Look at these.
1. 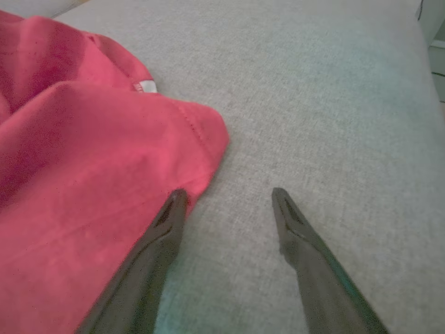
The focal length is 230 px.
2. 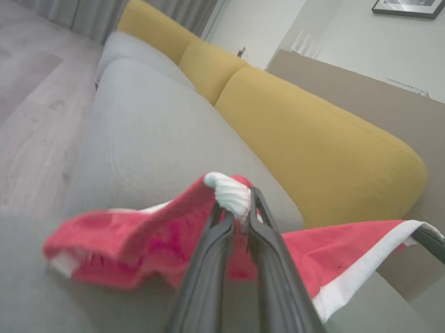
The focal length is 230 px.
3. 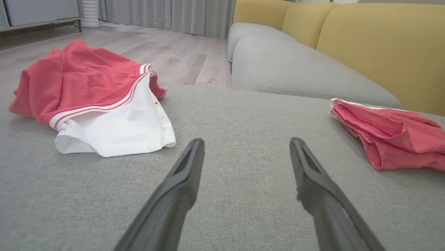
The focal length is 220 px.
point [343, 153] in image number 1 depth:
13.6 cm
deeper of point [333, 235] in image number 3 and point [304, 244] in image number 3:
point [304, 244] in image number 3
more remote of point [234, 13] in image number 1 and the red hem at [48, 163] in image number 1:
point [234, 13] in image number 1
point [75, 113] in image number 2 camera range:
118.1 cm
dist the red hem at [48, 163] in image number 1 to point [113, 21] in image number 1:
22.1 cm
